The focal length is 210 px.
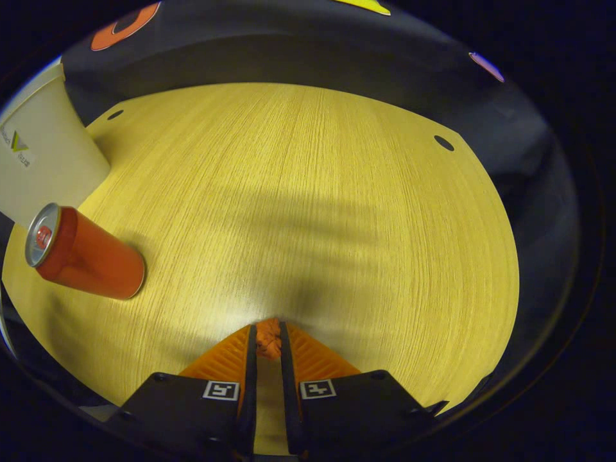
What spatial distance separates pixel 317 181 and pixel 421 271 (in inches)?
6.41

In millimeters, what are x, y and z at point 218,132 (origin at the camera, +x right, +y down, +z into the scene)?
(-123, -166, 247)

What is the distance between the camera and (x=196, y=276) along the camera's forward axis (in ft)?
0.521

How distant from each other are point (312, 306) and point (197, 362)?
0.358 ft

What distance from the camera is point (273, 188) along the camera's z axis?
0.213 meters

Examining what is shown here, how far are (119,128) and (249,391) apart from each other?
53.7 centimetres

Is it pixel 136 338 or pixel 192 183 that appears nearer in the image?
pixel 136 338

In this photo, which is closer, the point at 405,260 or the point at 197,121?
the point at 405,260

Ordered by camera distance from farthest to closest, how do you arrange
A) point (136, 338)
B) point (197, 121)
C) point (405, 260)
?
point (197, 121) → point (405, 260) → point (136, 338)

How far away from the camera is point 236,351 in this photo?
9.4 cm

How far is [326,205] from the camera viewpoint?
214mm

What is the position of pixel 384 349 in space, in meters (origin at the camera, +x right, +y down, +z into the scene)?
(0.079, 0.124, 0.156)

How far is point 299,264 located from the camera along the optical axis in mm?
181

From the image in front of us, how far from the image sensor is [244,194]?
204mm

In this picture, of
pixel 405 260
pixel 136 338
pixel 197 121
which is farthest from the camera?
pixel 197 121

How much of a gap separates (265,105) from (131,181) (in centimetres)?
26.4

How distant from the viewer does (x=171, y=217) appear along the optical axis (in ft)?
0.587

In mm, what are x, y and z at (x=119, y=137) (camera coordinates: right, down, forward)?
(-350, -219, 227)

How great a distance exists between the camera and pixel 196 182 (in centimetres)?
20.2

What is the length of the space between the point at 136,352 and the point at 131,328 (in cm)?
2.9

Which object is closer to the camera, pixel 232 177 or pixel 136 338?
pixel 136 338

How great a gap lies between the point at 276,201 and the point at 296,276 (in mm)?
89

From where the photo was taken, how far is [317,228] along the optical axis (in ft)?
0.656
